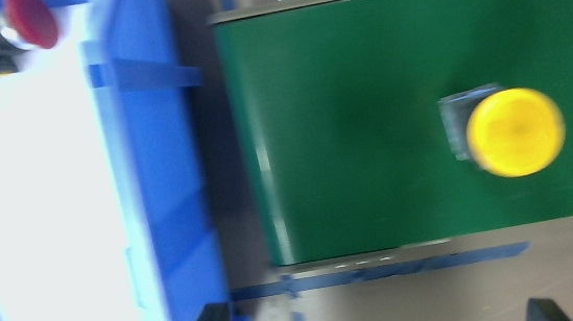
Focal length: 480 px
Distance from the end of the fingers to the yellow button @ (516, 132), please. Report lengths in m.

0.128

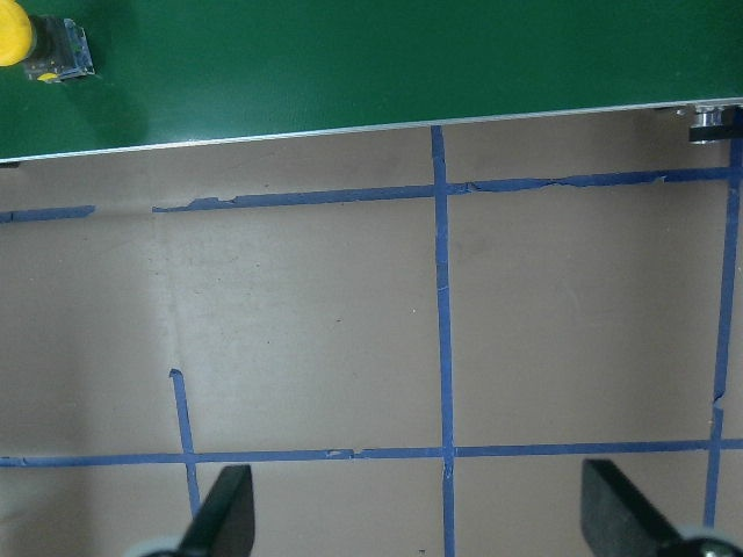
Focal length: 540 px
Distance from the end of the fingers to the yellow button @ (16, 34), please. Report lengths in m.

0.347

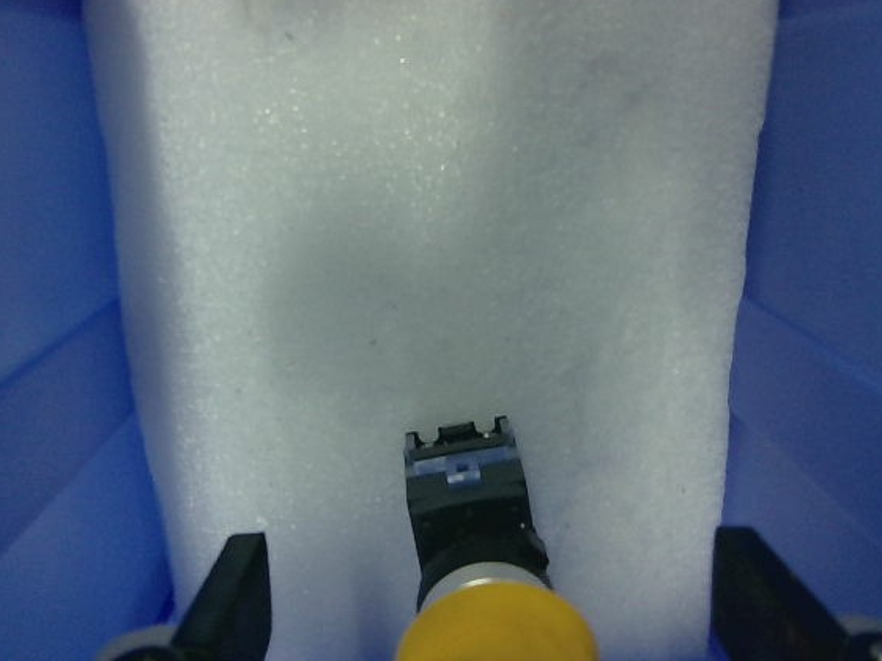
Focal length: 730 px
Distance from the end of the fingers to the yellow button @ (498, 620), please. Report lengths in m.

0.025

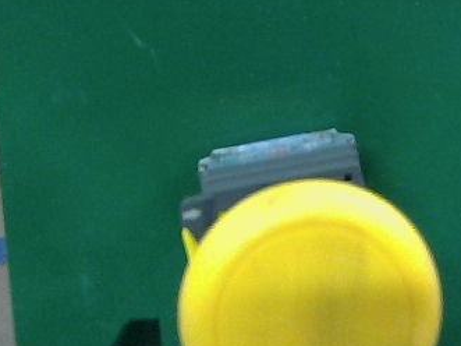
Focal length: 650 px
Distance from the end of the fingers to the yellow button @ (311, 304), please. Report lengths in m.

0.039

